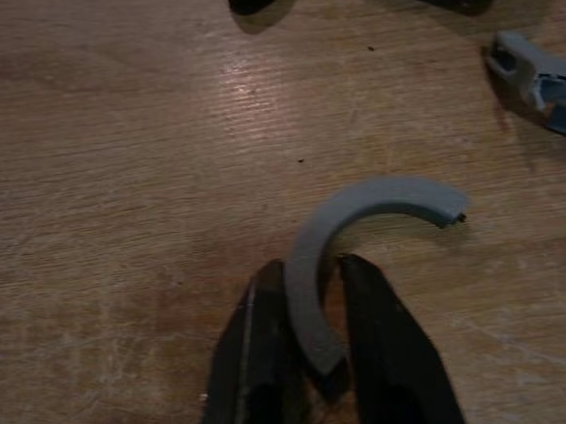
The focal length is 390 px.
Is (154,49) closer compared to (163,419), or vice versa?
(163,419)

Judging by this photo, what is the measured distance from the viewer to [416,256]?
104 mm

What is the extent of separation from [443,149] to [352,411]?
0.07 m

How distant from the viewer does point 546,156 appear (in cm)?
11.5

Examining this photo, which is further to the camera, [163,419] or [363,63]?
[363,63]

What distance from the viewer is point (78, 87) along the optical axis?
132 mm

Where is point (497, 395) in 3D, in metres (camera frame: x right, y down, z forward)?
(0.051, 0.044, 0.093)

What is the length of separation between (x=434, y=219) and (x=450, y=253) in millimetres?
10

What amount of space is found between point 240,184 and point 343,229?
3.2cm

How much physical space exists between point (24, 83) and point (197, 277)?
0.10 m

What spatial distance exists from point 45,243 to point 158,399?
5.5 centimetres

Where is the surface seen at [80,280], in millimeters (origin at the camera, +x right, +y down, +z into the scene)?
(-56, 19, 108)

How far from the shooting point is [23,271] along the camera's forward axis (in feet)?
0.36

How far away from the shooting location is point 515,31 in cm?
13.1

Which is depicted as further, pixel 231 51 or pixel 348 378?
pixel 231 51

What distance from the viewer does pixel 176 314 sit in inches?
4.01

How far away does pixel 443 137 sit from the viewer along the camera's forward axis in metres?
0.11

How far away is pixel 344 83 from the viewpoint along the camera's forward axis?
127mm

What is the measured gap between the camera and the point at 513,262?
106mm

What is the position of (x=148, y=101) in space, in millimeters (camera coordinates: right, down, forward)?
(-44, -36, 129)

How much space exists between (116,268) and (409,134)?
92mm
